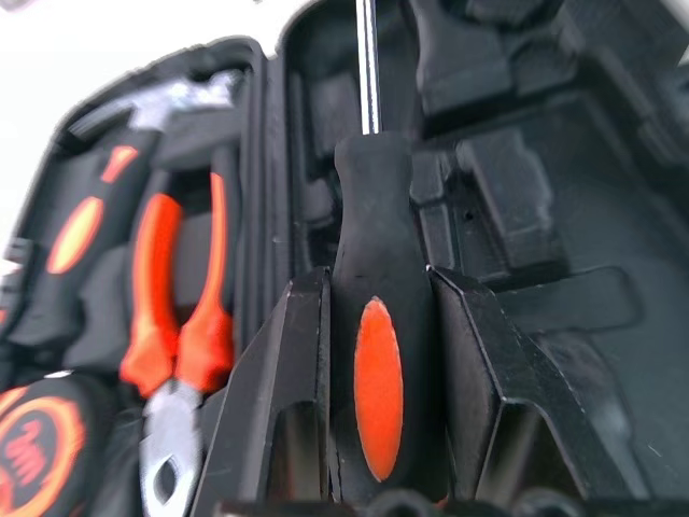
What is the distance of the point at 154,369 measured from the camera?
0.472 feet

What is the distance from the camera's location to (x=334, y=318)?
7.9 cm

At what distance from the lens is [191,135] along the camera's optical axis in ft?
0.649

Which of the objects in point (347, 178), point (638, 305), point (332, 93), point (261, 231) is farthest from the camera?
point (332, 93)

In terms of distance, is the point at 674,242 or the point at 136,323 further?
the point at 136,323

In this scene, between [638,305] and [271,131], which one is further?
[271,131]

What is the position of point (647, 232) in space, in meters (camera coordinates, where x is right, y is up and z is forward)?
(0.090, 0.008, 0.124)

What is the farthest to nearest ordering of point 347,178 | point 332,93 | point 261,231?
point 332,93, point 261,231, point 347,178

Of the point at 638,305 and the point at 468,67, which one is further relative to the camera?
the point at 468,67

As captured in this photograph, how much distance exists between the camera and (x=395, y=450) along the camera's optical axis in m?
0.069

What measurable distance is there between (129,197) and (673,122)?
20.3 centimetres

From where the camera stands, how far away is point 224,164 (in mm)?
180

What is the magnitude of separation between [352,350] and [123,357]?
0.383 ft

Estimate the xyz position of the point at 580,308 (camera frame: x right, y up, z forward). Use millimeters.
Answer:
(68, -14, 121)

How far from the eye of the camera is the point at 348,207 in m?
0.090

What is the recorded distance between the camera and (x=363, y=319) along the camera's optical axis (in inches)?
3.00

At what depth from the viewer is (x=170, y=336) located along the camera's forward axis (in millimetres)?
152

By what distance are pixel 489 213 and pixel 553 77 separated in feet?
0.205

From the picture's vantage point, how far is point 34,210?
211 millimetres

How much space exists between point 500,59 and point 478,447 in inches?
5.63

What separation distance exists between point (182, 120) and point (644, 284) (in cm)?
20.0

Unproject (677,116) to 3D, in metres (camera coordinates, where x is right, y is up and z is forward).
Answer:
(0.095, 0.041, 0.119)

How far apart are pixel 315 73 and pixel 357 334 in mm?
160
